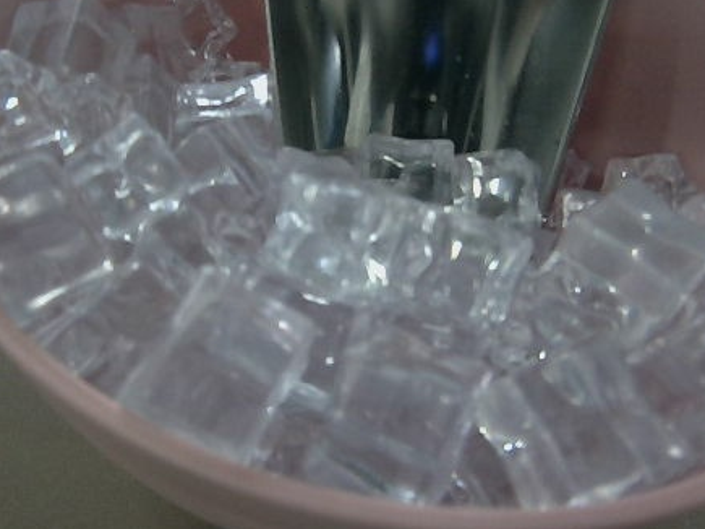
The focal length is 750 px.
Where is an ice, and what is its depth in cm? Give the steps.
Location: (229, 361)
Edge pixels: (181, 435), (257, 297)
Size in the image = √((257 - 181)² + (435 - 297)²) = 158 px
Real size ≈ 2.7 cm
Distance = focal length · real size / size in the image = 750 · 2.7 / 158 = 12.8 cm
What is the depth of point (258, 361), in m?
0.12
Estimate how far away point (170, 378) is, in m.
0.12
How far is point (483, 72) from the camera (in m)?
0.19
